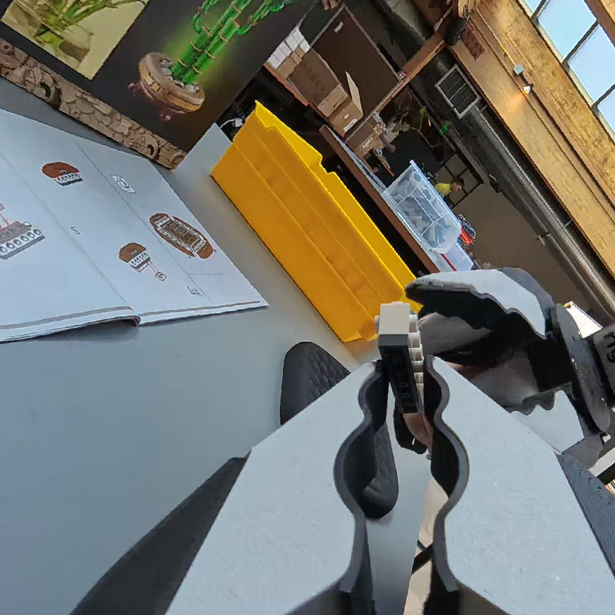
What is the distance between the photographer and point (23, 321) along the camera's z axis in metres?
0.27

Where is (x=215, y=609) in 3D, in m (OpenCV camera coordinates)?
(-0.013, 0.042, 0.065)

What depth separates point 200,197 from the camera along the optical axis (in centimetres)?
59.1

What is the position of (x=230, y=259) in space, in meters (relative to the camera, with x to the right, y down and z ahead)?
(-0.068, -0.039, 0.531)

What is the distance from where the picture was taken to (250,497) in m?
0.09

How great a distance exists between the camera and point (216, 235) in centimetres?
54.9

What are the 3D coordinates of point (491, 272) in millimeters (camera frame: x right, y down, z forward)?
(78, -14, 198)

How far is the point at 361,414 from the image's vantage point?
10.5 cm

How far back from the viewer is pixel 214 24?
489 mm

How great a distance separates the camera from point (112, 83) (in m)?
0.48

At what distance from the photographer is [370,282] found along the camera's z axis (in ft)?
1.95

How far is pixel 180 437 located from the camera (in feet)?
0.92
